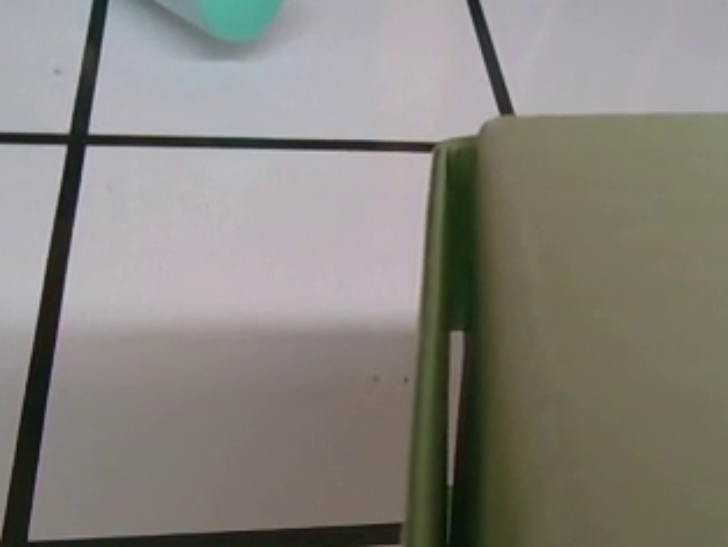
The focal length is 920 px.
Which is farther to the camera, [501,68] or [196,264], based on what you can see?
[501,68]

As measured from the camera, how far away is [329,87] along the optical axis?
0.761ft

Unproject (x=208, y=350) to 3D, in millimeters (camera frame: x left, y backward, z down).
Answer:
(28, -172, 14)

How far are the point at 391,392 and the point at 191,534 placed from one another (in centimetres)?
4.4

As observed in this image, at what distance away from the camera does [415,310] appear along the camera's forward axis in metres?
0.18

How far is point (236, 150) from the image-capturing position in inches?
8.37

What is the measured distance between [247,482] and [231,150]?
0.09m

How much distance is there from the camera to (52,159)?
20.5 cm

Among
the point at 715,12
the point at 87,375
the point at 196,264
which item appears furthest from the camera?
the point at 715,12

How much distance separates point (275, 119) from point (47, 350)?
3.16 inches

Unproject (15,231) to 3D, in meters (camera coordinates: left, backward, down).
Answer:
(0.068, -0.189, -0.008)

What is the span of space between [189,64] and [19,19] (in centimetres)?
4.4

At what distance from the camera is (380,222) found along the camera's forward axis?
0.20 meters

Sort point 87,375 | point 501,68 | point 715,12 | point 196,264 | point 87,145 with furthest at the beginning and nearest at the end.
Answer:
point 715,12 > point 501,68 > point 87,145 > point 196,264 > point 87,375

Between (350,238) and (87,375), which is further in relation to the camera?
(350,238)

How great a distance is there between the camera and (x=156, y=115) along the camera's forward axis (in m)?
0.22

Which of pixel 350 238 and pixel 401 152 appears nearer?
pixel 350 238

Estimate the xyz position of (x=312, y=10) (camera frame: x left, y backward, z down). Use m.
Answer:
(0.013, -0.256, -0.069)

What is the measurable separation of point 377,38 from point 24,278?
11.5cm

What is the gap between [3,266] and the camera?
0.18 meters

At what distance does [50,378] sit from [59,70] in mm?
92

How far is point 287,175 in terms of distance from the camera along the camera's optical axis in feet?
0.68

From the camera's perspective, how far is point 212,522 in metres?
0.15
